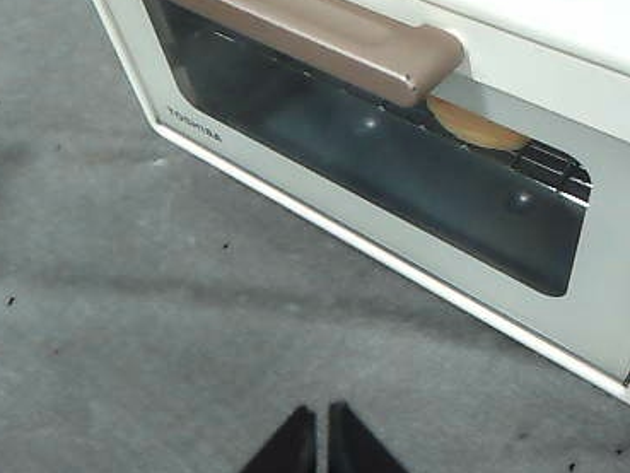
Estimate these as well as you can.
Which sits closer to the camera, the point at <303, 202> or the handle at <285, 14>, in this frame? handle at <285, 14>
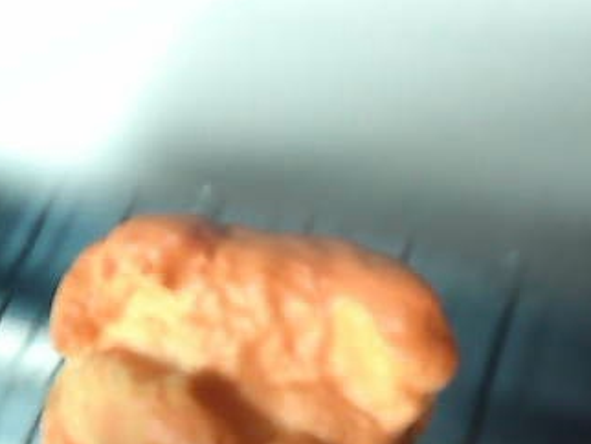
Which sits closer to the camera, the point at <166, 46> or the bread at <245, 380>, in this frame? bread at <245, 380>
